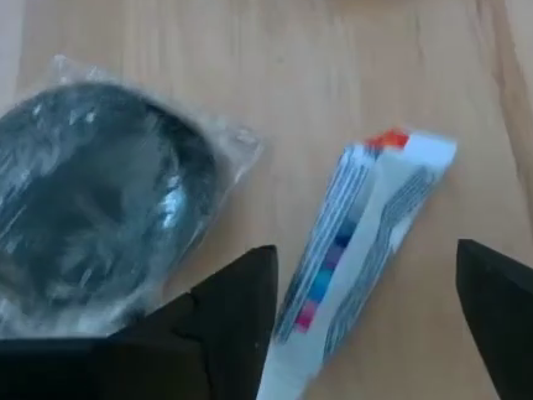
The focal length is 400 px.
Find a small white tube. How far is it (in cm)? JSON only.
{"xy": [355, 248], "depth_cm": 11.1}
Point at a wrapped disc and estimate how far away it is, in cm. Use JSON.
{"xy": [71, 209], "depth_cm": 12.4}
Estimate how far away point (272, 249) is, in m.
0.101
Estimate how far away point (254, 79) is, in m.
0.150
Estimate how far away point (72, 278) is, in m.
0.118
